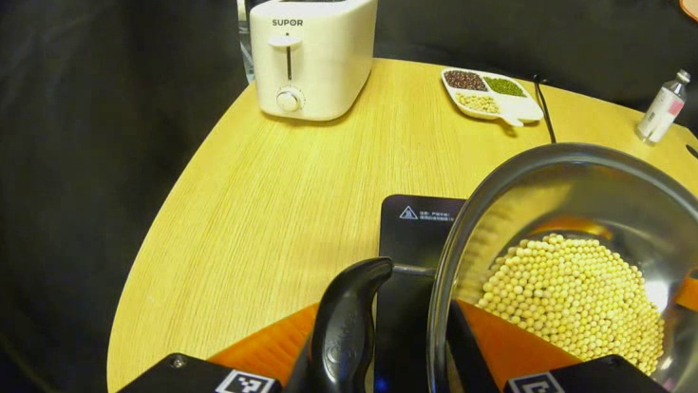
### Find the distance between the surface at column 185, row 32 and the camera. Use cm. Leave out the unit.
36.0

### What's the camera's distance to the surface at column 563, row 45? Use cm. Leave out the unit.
41.8

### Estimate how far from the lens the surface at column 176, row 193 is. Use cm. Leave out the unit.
30.1

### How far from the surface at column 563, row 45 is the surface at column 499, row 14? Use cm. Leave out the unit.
15.4

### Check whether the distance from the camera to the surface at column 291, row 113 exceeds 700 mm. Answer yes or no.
no

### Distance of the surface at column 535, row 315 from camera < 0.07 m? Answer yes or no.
no

